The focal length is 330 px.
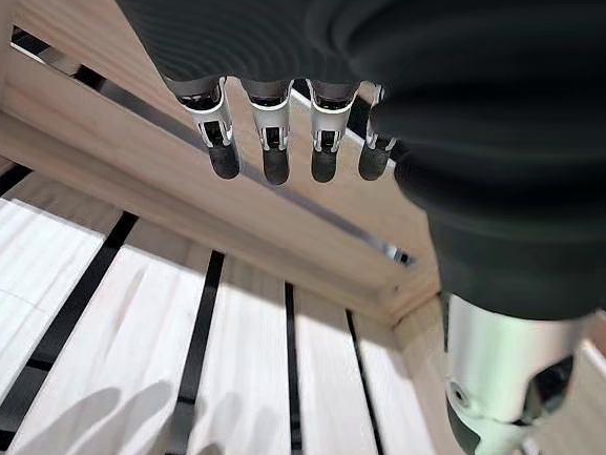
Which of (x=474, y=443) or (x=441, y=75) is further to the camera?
(x=474, y=443)

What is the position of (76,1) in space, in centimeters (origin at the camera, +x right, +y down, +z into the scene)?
(-14.0, -13.9, 21.0)

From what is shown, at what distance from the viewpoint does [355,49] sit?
0.197ft

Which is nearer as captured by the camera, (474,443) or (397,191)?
(474,443)

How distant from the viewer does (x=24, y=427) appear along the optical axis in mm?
140

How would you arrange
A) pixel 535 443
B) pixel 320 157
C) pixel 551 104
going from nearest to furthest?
1. pixel 551 104
2. pixel 320 157
3. pixel 535 443

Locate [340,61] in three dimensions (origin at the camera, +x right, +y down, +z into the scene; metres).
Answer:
(0.008, -0.033, 0.069)

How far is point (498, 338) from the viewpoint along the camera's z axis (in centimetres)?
6.7

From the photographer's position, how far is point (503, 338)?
67 millimetres

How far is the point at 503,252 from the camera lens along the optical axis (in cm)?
5.9

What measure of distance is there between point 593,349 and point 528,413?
200 millimetres

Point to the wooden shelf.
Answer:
(115, 327)

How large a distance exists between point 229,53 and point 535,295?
0.08 metres

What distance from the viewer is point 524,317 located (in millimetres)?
63

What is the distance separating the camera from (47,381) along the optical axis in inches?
6.24

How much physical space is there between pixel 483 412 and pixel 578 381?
0.19m

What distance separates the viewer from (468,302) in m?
0.07

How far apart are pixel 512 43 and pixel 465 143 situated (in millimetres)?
14
